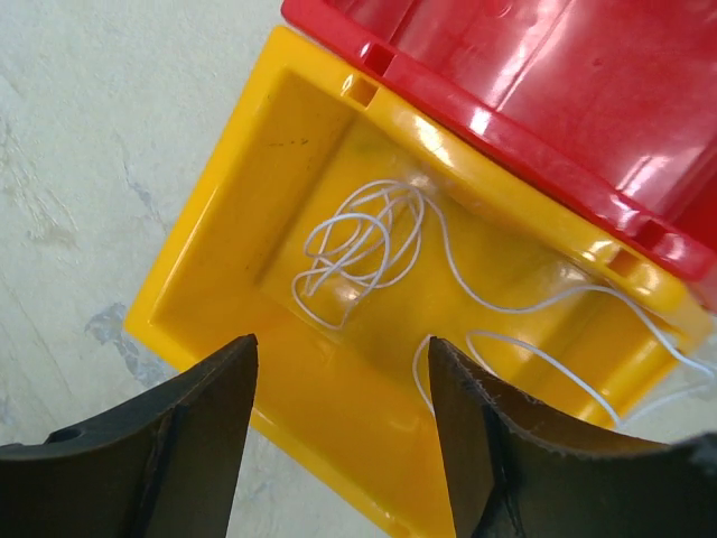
the yellow bin @ (224, 247) ahead of fingertips along the approach axis ... 4.0 centimeters
the yellow bin @ (224, 247) lateral offset from jaws ... left by 4.6 centimeters
